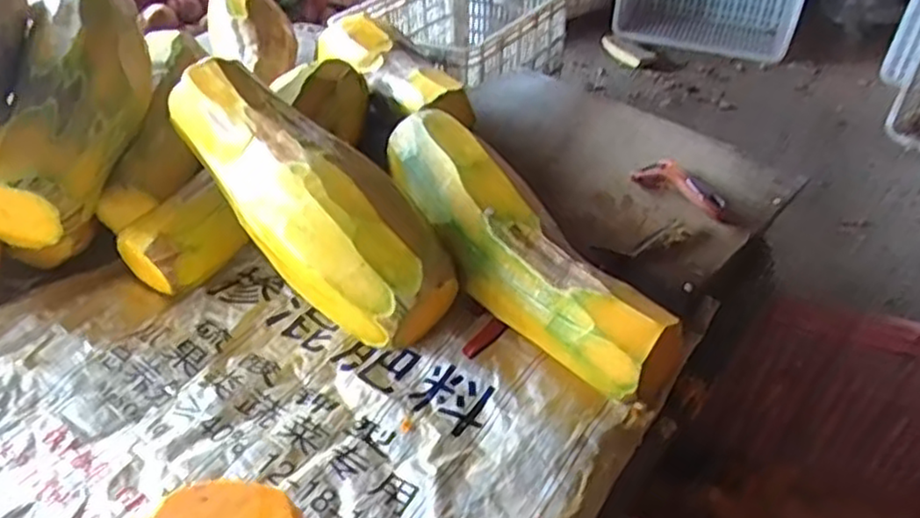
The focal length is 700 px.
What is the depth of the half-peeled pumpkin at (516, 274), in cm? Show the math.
Opposite edges: (389, 137), (662, 386)
Real size ~ 34.9 cm
Size in pixels = sqrt((662 - 389)**2 + (386 - 137)**2) = 369 px
Depth = focal length * real size / size in pixels = 700 * 34.9 / 369 = 66.2 cm
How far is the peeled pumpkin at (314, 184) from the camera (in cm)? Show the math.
Opposite edges: (192, 64), (427, 333)
Real size ~ 32.6 cm
Size in pixels = sqrt((427 - 192)**2 + (333 - 64)**2) = 357 px
Depth = focal length * real size / size in pixels = 700 * 32.6 / 357 = 63.9 cm
